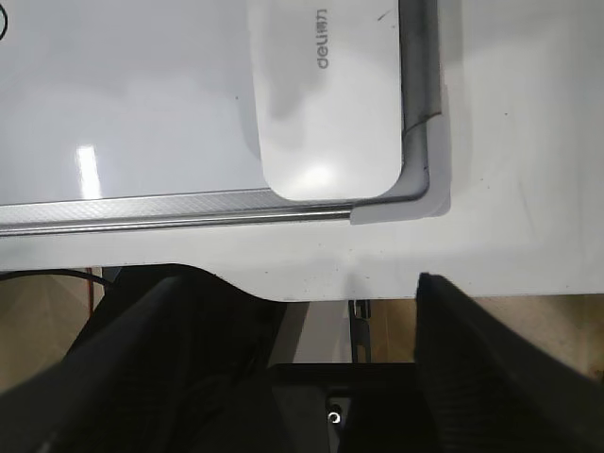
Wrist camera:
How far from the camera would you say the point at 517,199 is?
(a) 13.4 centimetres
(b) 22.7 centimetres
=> b
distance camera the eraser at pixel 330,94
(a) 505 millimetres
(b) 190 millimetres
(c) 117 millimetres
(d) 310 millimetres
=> b
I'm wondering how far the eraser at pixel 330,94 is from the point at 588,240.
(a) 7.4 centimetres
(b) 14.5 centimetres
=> b
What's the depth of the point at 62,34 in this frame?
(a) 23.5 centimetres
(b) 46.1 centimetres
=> a
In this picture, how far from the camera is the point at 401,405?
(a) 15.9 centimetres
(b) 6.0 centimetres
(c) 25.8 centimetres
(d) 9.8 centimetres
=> c
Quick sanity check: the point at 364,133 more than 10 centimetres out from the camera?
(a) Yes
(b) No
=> a
